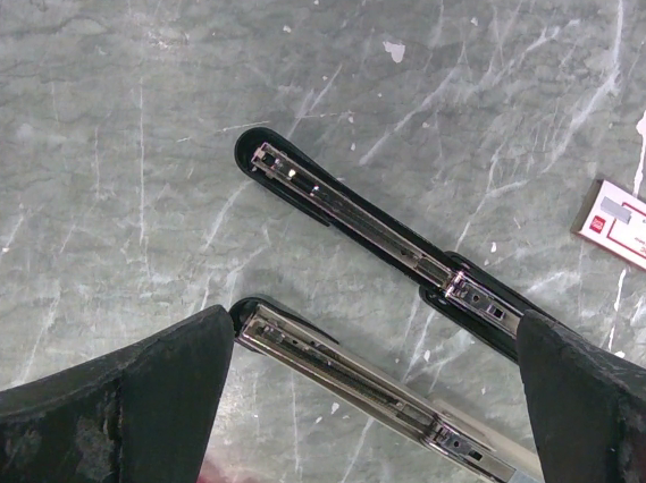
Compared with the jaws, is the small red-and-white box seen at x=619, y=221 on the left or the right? right
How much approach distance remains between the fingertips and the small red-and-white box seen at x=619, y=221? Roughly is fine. around 14 centimetres
